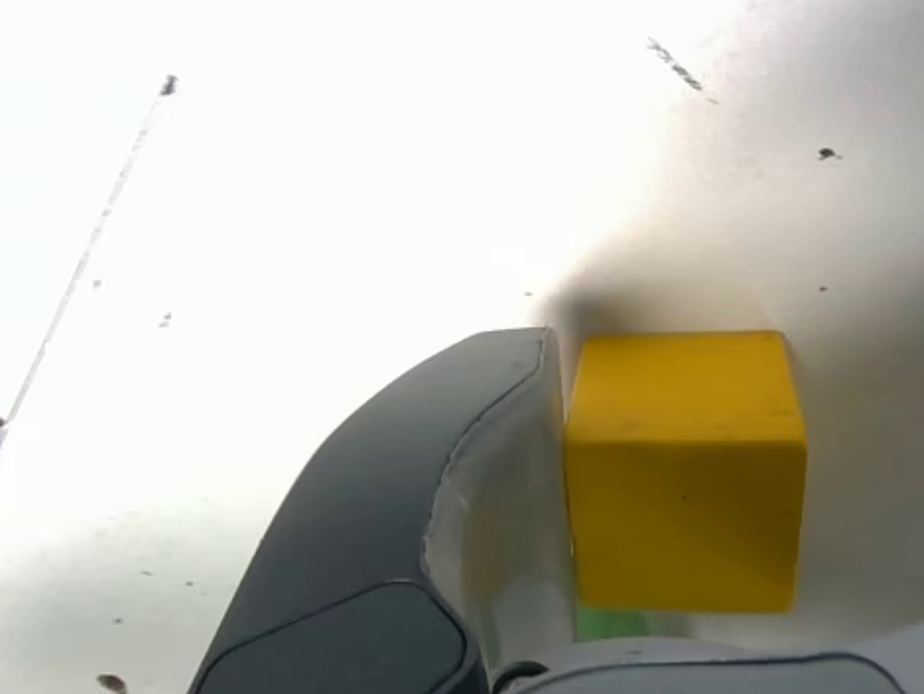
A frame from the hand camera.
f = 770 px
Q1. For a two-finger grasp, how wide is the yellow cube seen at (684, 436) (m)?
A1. Something like 0.038m.

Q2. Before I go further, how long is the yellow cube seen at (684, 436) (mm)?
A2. Probably 54mm.

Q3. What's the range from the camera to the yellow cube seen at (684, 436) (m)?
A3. I'd say 0.123m.

